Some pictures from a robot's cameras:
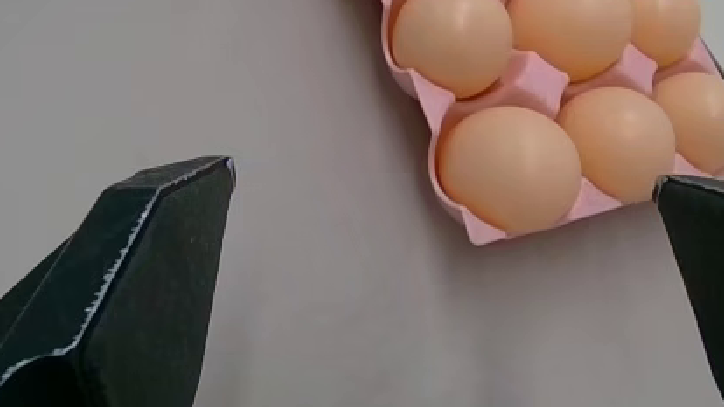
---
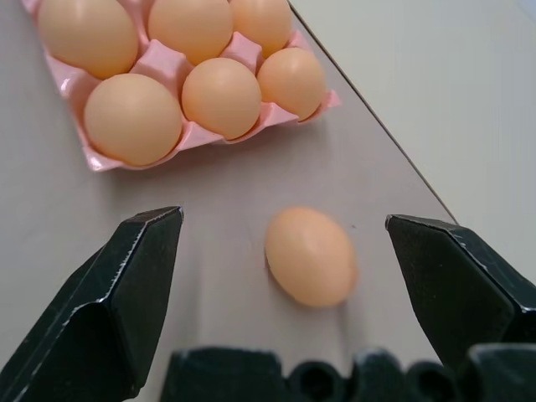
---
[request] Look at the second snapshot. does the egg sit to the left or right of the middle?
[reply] Left
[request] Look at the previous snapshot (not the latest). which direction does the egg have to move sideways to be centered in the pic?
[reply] Left
